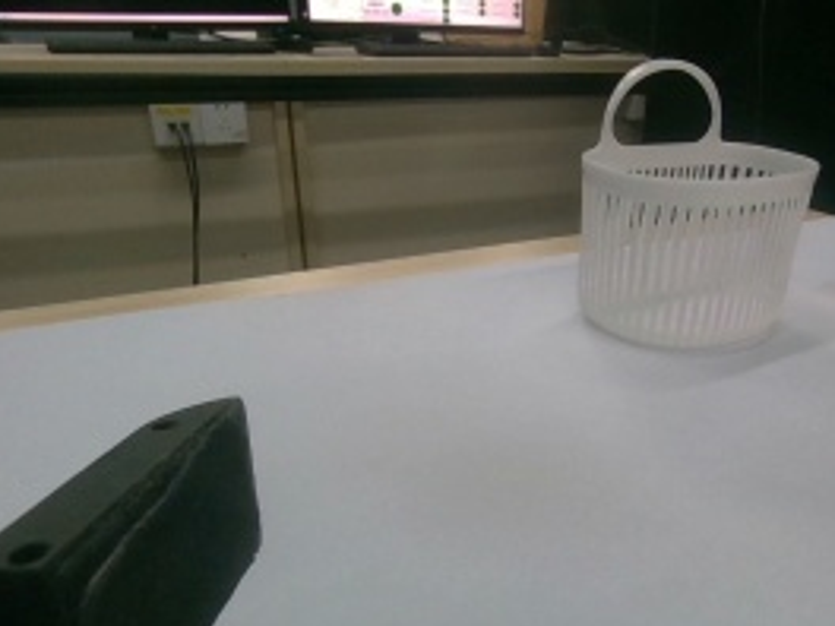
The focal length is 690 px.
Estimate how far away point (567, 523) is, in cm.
25.0
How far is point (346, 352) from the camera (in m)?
0.36
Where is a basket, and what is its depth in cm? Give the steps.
Pixel: (691, 241)
Edges: (583, 182), (797, 237)
Size in pixels = √((797 − 583)² + (237 − 182)²) = 221 px
Physical size ≈ 12.0 cm
Distance from the camera = focal length × physical size ÷ size in pixels = 690 × 12.0 ÷ 221 = 37.5 cm
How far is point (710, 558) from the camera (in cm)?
23.6
